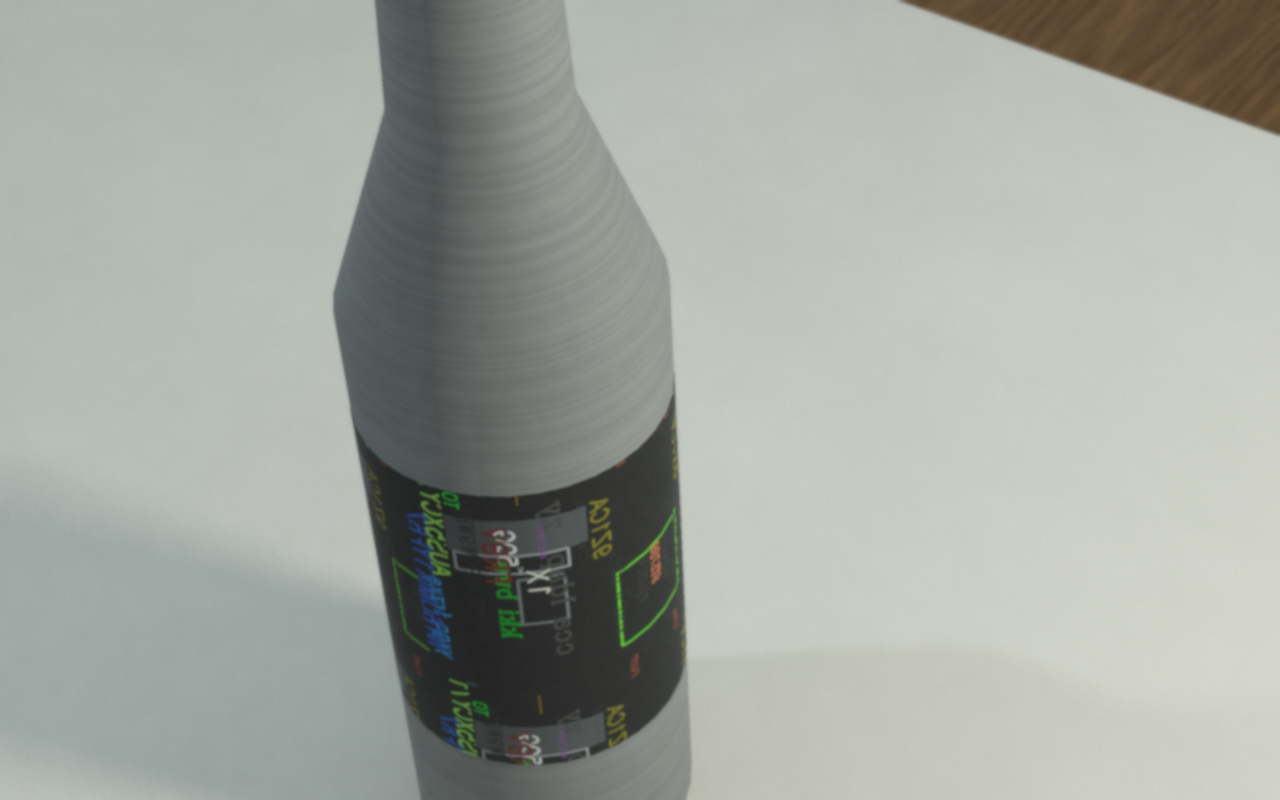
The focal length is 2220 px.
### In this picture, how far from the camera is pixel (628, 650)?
426 mm.

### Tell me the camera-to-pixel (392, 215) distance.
366 mm.

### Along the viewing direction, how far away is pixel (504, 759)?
438 mm.

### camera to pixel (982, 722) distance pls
492 mm.

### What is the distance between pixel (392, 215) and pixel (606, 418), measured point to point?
52 mm.

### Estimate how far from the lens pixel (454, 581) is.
405 mm.

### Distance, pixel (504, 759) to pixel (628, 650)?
36 mm.

